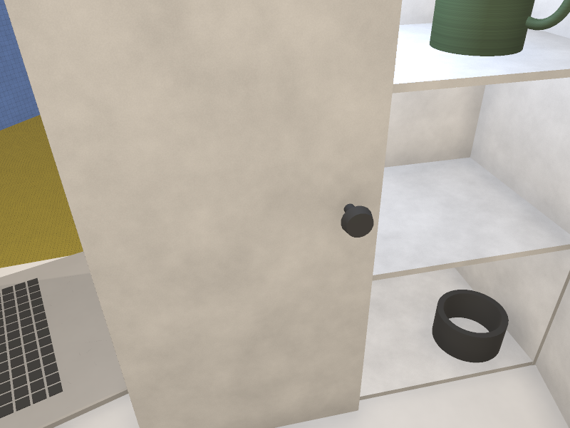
Input: How far off is point (53, 388) from whoever took this picture? Use meters. Round it. Format: JSON
Output: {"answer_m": 0.59}
Input: Which one is less deep in the scene, point (34, 370) or point (442, 76)? Format: JSON
Output: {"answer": "point (442, 76)"}
Input: Calculate the distance from point (400, 43) to point (442, 76). Use meters. Round it. Format: JSON
Output: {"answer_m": 0.13}
Input: Which of point (77, 158) and point (400, 43) is the camera farther from? Format: JSON
Output: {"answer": "point (400, 43)"}
Input: How far away does point (375, 47) sit from the point where this was shot? Use meters. Round it. Format: JSON
Output: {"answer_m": 0.33}
Input: Give an estimate of the distance between point (233, 242) and point (34, 370). Use meters. Round it. Format: JSON
Output: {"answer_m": 0.41}
Input: Report the depth value at point (233, 242). Use meters. Round it. Format: JSON
Output: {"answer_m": 0.40}
